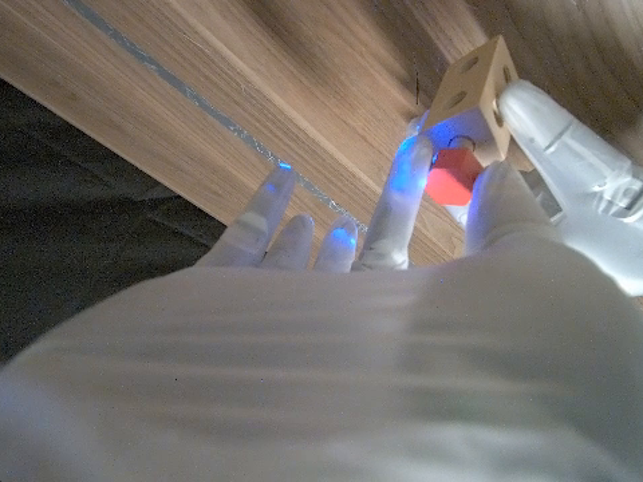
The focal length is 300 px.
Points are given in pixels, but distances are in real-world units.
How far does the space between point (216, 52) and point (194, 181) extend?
24.3 centimetres

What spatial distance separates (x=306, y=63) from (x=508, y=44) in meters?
0.163

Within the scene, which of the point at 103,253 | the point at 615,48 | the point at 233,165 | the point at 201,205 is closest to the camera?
the point at 615,48

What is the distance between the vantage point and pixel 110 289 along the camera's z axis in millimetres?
485

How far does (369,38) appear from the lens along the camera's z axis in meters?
0.242

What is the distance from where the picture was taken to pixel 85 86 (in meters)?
0.416

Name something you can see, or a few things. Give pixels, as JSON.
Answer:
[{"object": "block", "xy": [474, 89]}]

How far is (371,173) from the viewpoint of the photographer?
354 millimetres

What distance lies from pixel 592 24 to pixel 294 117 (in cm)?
24.8

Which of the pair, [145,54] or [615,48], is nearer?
[615,48]

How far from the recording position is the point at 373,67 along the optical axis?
0.847ft

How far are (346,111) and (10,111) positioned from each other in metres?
0.526

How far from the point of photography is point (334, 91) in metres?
0.289

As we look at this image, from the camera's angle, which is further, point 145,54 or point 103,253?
point 103,253

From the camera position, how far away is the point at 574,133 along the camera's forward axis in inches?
5.17

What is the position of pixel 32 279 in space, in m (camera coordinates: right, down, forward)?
(-0.412, 0.051, 0.443)

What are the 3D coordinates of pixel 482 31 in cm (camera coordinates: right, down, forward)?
(11.5, -13.7, 21.0)

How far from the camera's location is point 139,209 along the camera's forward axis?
532 millimetres
